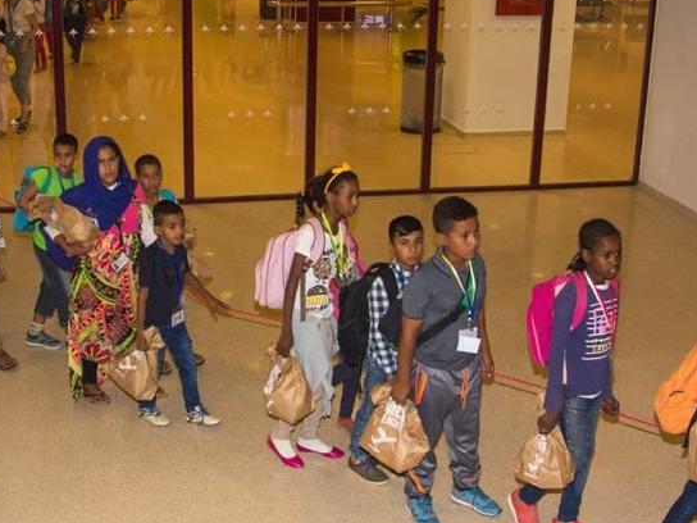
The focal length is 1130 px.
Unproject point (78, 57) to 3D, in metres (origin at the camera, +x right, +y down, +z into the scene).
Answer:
(-2.54, -1.93, 10.50)

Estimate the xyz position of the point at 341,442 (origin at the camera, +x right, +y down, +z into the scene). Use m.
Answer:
(-0.04, 1.02, 6.38)

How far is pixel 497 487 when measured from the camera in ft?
19.7

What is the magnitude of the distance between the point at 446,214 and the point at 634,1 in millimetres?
7574

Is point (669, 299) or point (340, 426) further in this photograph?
point (669, 299)

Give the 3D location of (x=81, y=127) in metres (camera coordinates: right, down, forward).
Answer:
(-2.60, -1.31, 10.87)

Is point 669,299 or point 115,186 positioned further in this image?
point 669,299

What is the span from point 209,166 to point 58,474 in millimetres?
5783

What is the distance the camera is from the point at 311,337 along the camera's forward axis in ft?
18.5

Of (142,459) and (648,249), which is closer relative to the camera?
(142,459)

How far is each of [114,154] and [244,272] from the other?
3.11 meters

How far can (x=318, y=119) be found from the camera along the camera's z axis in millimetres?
11802

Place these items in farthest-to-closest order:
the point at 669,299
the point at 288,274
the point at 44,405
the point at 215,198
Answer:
the point at 215,198 → the point at 669,299 → the point at 44,405 → the point at 288,274

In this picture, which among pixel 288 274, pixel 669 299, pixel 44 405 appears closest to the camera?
pixel 288 274

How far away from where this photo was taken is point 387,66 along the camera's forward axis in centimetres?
1193

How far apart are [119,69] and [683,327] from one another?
226 inches

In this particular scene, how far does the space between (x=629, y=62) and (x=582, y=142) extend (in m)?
1.05

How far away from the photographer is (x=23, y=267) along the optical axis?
359 inches

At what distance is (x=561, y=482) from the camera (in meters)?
5.08

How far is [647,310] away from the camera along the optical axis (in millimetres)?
8560

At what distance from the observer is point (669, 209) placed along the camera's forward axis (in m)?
11.3

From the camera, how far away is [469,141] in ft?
41.2

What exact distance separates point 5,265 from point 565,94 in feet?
20.9
